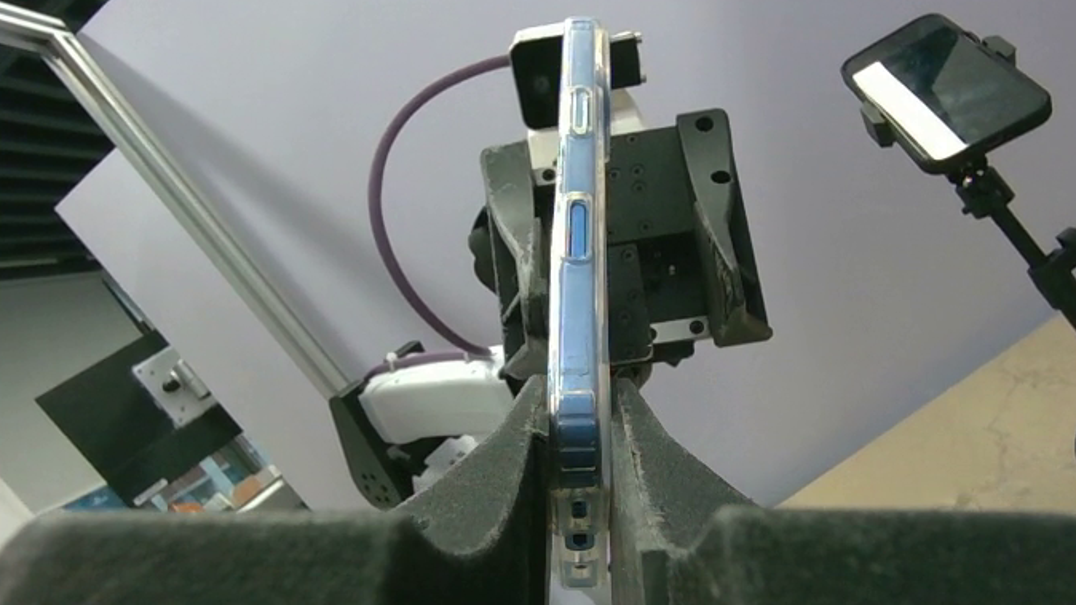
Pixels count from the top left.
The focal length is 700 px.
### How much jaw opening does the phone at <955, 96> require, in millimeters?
77 mm

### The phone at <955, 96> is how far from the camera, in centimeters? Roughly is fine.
42 cm

